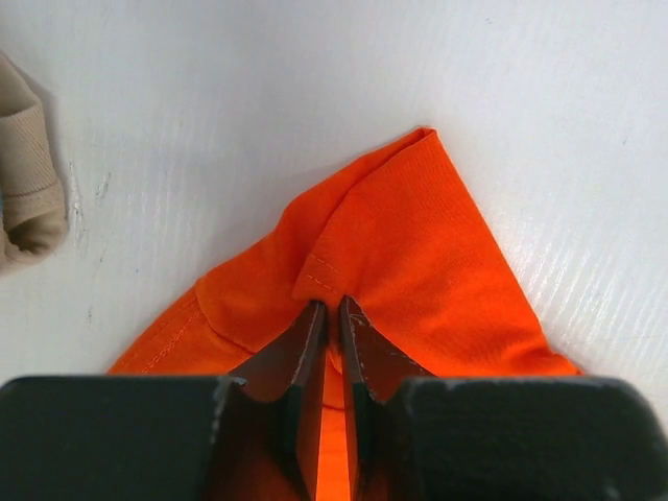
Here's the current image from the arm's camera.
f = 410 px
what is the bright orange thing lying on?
a white surface
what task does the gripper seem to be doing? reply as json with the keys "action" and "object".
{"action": "grasping", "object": "orange cloth"}
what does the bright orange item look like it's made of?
it seems to be made of soft fabric.
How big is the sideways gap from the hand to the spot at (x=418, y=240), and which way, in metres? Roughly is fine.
right 0.03 m
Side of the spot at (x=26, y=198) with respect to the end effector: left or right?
left
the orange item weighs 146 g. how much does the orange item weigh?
146 g
